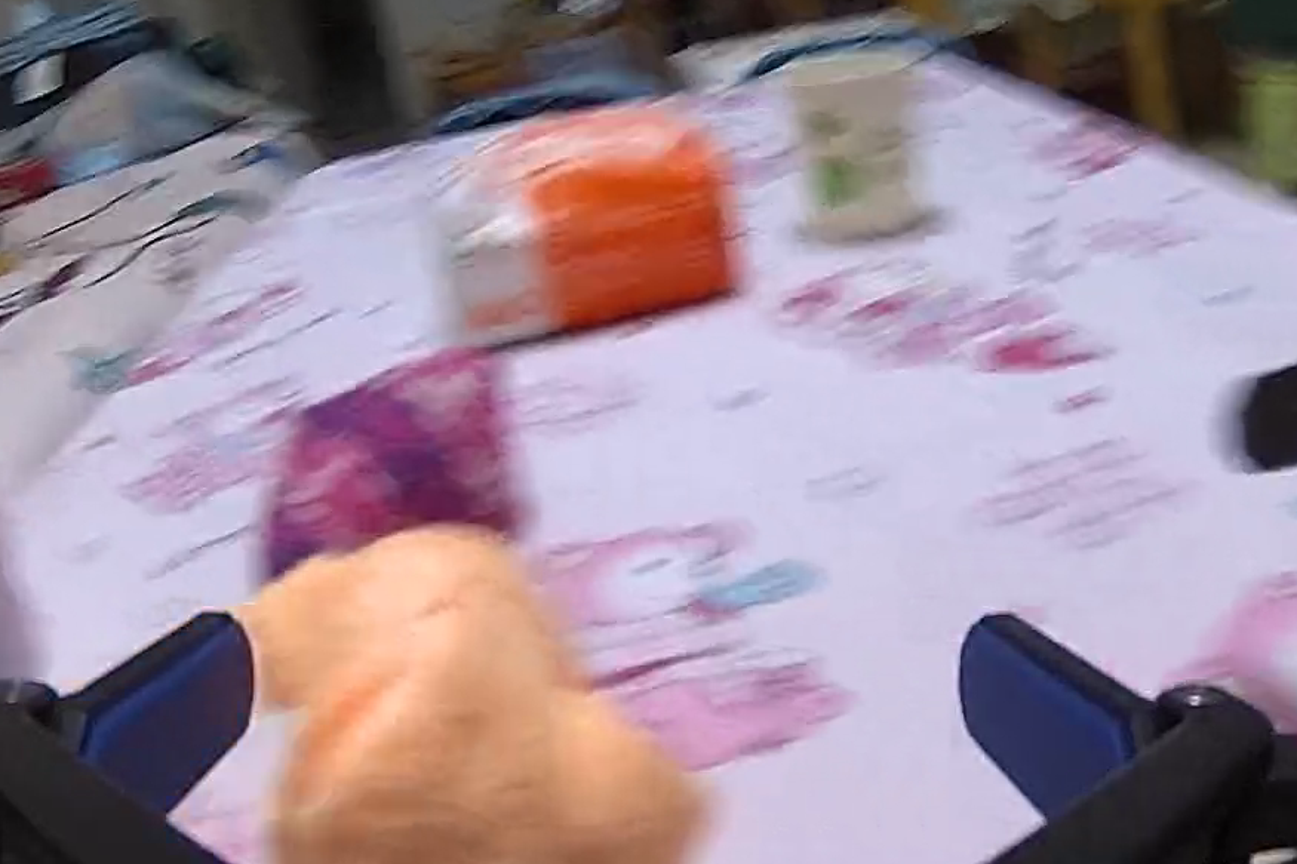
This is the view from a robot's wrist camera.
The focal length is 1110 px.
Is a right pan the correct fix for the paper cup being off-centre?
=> yes
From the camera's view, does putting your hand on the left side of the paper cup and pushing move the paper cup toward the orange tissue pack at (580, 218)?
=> no
